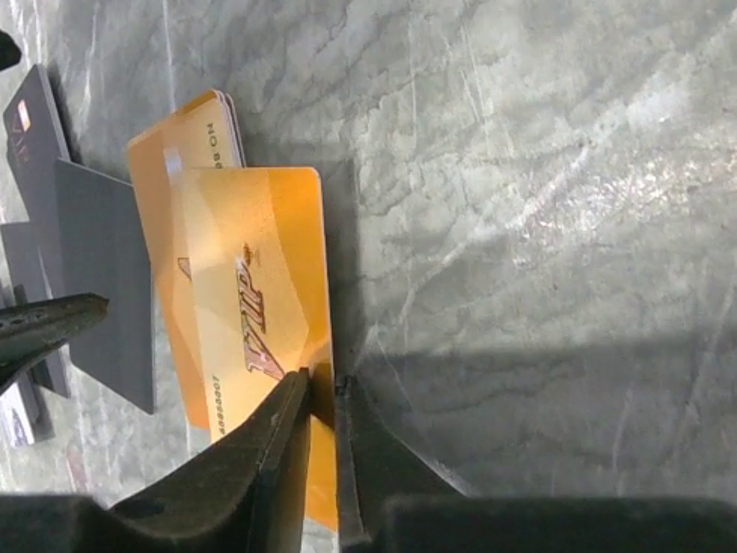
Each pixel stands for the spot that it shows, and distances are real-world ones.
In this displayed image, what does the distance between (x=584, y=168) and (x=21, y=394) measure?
0.330 m

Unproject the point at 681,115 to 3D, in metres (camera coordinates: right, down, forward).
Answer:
(0.043, -0.022, 0.091)

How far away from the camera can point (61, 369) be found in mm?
306

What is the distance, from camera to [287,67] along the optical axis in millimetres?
148

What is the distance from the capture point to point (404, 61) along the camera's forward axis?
12.4 cm

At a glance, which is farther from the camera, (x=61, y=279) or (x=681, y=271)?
(x=61, y=279)

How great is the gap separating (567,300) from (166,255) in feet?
0.396

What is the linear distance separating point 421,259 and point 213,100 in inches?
2.70

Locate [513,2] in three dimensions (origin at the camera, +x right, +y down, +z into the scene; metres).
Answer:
(0.023, -0.043, 0.106)

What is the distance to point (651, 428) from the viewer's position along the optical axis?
102 millimetres

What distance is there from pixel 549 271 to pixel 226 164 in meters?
0.085

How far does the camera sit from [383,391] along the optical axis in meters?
0.145

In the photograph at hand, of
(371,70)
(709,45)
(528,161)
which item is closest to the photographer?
(709,45)

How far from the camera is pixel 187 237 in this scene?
0.576ft

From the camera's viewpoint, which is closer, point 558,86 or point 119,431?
point 558,86

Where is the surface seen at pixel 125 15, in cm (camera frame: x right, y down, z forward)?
(-7.3, -7.8, 19.6)

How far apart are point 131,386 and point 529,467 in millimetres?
171

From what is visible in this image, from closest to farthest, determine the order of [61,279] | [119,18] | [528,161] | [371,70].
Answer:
[528,161] < [371,70] < [119,18] < [61,279]

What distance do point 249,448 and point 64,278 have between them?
0.193 m

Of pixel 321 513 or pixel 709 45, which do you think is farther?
pixel 321 513

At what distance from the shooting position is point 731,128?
87 mm

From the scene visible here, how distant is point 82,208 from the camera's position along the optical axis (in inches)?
9.02

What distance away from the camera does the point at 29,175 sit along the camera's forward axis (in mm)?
268
